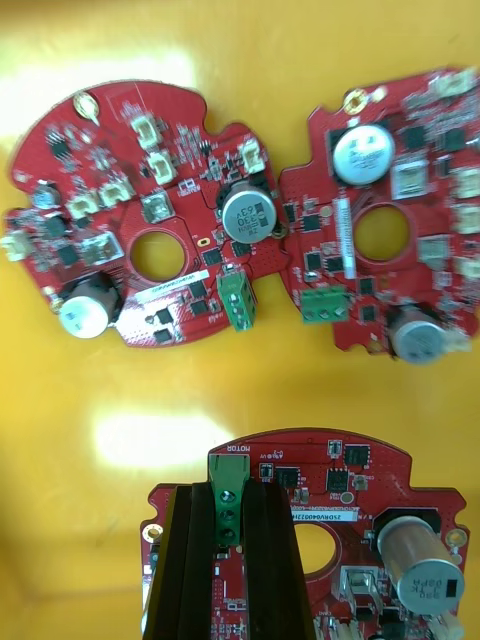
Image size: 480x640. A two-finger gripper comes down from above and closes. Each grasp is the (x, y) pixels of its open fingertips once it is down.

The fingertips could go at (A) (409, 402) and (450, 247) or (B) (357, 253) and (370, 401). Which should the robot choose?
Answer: A

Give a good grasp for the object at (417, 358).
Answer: [[353, 351], [468, 302]]

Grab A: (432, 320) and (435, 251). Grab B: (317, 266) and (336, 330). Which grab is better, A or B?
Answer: B

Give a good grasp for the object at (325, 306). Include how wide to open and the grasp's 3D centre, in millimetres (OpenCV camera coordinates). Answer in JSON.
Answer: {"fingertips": [[324, 339], [325, 260]], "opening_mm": 31, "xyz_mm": [34, -3, 142]}

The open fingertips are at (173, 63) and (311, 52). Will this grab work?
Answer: No

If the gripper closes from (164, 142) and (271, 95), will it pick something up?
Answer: No

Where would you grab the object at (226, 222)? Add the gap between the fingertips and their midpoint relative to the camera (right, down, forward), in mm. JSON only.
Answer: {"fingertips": [[184, 190], [304, 184]], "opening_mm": 37, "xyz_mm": [4, -38, 122]}

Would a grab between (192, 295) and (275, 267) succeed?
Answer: Yes

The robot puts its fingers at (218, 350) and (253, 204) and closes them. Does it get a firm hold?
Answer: No

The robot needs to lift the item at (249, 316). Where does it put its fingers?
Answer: [[209, 312], [270, 278]]

